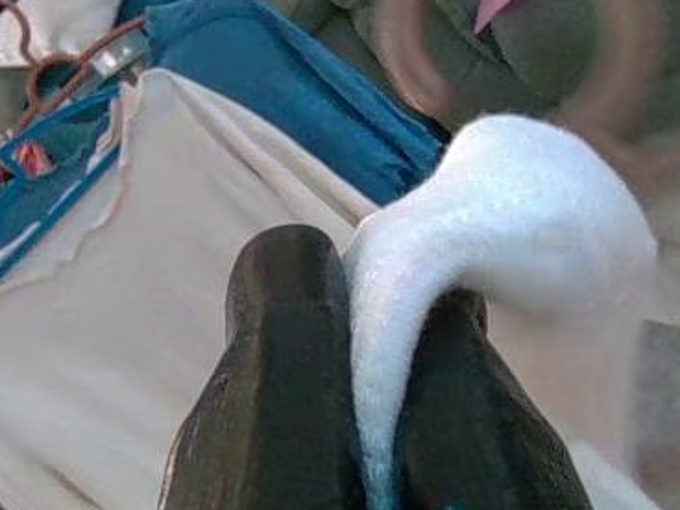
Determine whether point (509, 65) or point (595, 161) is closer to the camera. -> Point (595, 161)
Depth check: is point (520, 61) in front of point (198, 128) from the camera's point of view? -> No
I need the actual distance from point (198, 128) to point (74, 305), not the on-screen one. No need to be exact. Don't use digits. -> Twenty centimetres
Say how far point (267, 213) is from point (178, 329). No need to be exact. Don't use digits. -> Fourteen centimetres
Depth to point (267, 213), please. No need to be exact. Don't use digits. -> Seventy centimetres
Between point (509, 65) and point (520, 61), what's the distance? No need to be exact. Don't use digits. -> Six centimetres
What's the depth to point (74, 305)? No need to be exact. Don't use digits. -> Sixty-eight centimetres
